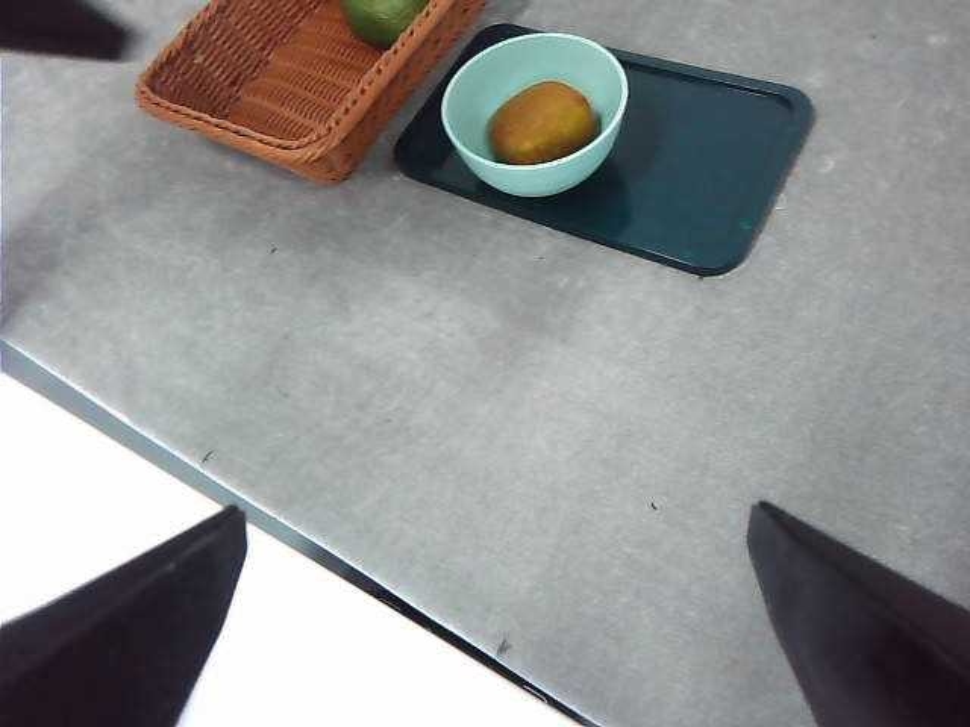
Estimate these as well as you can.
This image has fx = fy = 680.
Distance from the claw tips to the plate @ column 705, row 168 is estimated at 399 mm.
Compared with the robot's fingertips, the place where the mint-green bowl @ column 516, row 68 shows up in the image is higher.
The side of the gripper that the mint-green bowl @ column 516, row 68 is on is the right.
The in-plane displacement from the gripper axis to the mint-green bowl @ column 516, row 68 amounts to 13 mm to the right and 90 mm up.
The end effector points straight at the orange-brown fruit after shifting 30 mm to the right and 56 mm up.
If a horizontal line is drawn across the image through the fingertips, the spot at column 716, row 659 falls below it.
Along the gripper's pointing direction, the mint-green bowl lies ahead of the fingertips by 419 mm.
